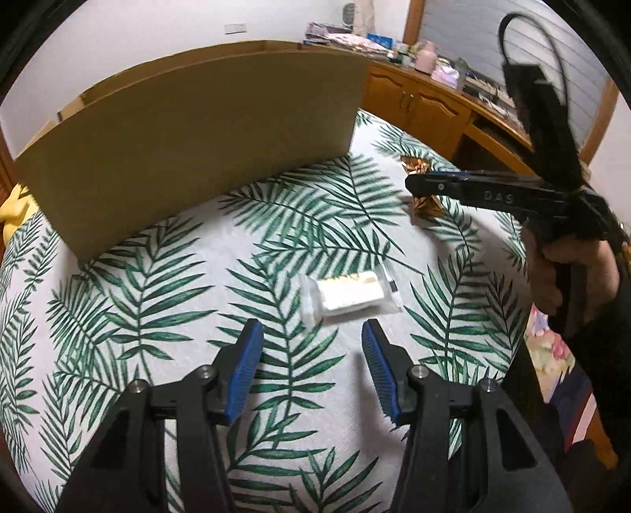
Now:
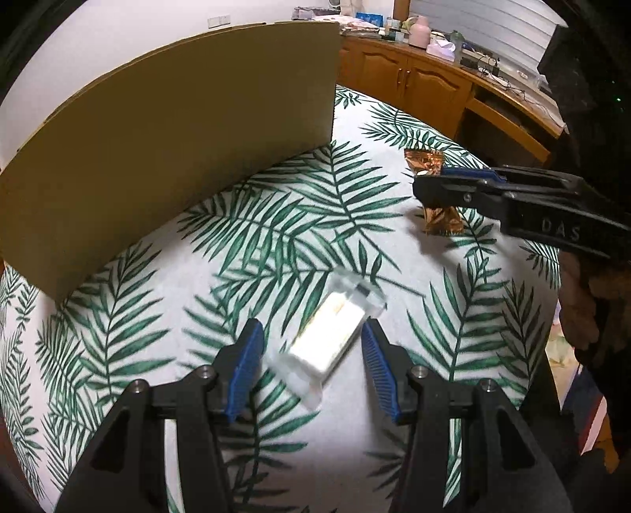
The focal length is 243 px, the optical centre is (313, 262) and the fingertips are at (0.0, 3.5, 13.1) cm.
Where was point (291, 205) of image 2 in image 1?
[319, 198]
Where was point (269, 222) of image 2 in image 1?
[301, 209]
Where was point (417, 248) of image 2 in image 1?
[417, 239]
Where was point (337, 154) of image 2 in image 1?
[353, 163]
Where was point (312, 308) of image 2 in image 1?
[338, 274]
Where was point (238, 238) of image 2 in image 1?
[275, 218]
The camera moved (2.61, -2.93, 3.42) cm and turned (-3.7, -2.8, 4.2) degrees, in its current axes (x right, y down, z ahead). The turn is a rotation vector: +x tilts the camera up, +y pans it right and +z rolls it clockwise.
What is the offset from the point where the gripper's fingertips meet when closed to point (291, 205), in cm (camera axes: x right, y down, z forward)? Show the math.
In image 1: (319, 198)
Lens distortion: small
With the camera's turn undone = (319, 198) rotated by (3.7, 2.8, -4.2) degrees = (326, 180)
Parallax in x = 326 - 291 = 35 px
Pixels from centre = 326 - 313 = 13 px
Depth = (focal length · move right - pixels from centre · move ahead) / parallax = (243 · 2.61 - 13 · 3.42) / 35 = (634.23 - 44.46) / 35 = 589.77 / 35 = 16.9 cm
Right of the camera = (x - centre x) · depth / focal length = (291 - 313) · 16.9 / 243 = -1.5 cm
Down from the camera = (y - centre y) · depth / focal length = (205 - 262) · 16.9 / 243 = -4.0 cm
From the fingertips = (right, down, depth) - fingertips = (-1.5, -4.0, 16.9) - (0.0, 3.5, 13.1) = (-1.5, -7.5, 3.8) cm
Between the fingers? no
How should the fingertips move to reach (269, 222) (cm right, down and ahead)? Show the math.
In image 1: (301, 209)
Lens distortion: small
With the camera's turn undone = (301, 209) rotated by (3.7, 2.8, -4.2) degrees = (308, 193)
Parallax in x = 308 - 269 = 39 px
Pixels from centre = 308 - 313 = -5 px
Depth = (focal length · move right - pixels from centre · move ahead) / parallax = (243 · 2.61 - (-5) · 3.42) / 39 = (634.23 - (-17.1)) / 39 = 651.33 / 39 = 16.7 cm
Right of the camera = (x - centre x) · depth / focal length = (269 - 313) · 16.7 / 243 = -3.0 cm
Down from the camera = (y - centre y) · depth / focal length = (222 - 262) · 16.7 / 243 = -2.7 cm
From the fingertips = (right, down, depth) - fingertips = (-3.0, -2.7, 16.7) - (0.0, 3.5, 13.1) = (-3.0, -6.2, 3.6) cm
Between the fingers? no
